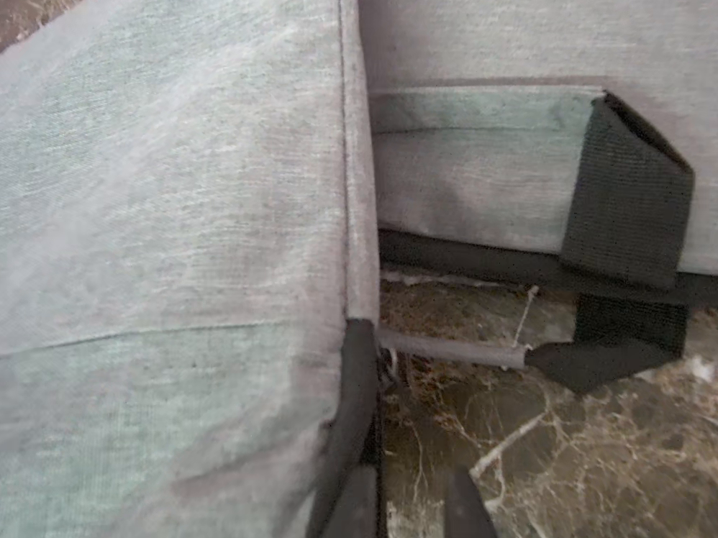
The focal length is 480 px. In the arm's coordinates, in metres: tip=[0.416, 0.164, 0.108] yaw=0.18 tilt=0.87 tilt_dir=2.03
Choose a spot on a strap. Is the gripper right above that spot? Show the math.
Strap: pixel (633, 192)
Spot straight below the gripper: (407, 492)
Error right in the picture ≈ 0.059 m
Error up in the picture ≈ 0.081 m
Picture right, in the arm's axes = (cos(yaw), sin(yaw)) = (cos(0.18), sin(0.18)) = (0.984, 0.179)
Picture up, in the arm's axes = (-sin(yaw), cos(yaw)) = (-0.179, 0.984)
Move = error right * picture right + error up * picture up = 0.059 * (0.984, 0.179) + 0.081 * (-0.179, 0.984) = (0.044, 0.090) m
New position = tip + move = (0.416, 0.164) + (0.044, 0.090) = (0.460, 0.254) m
Length of the move = sqrt(0.044^2 + 0.090^2) = 0.100 m
Lined up (within 0.02 m)? 0.100 >= 0.02, so no
